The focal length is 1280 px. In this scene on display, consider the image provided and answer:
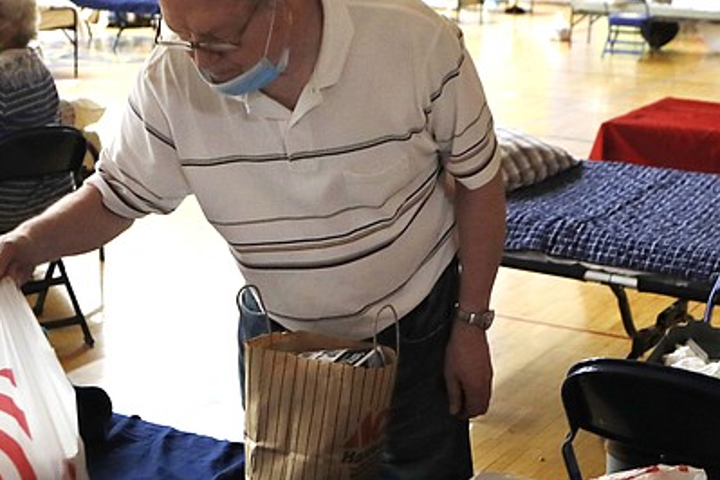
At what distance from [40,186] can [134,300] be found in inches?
25.7

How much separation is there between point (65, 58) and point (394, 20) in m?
10.7

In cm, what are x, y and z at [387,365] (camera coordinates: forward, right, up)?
(170, 4, -17)

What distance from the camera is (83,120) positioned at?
536 centimetres

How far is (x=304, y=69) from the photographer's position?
1.77 meters

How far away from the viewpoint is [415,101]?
183 cm

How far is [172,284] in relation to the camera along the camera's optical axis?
5.13m

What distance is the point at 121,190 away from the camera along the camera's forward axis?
190cm

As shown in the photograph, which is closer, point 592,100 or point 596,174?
point 596,174

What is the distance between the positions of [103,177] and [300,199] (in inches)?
12.0

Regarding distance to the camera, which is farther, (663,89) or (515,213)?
(663,89)

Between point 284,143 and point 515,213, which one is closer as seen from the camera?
point 284,143

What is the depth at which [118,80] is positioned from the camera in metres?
10.8

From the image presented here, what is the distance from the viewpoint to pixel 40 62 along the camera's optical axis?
15.0 ft

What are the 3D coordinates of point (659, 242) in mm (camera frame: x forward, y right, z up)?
(3700, 879, -7)

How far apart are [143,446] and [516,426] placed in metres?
1.98

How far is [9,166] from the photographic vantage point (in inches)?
165

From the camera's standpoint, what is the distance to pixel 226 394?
155 inches

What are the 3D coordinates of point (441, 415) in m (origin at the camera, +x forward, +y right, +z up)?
(2.03, 0.13, -0.28)

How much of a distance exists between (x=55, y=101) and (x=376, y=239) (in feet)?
9.51

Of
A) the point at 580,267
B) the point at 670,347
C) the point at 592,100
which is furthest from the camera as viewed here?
the point at 592,100

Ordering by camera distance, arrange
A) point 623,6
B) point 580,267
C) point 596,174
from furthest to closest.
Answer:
1. point 623,6
2. point 596,174
3. point 580,267

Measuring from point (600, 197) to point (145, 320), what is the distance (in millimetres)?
1694
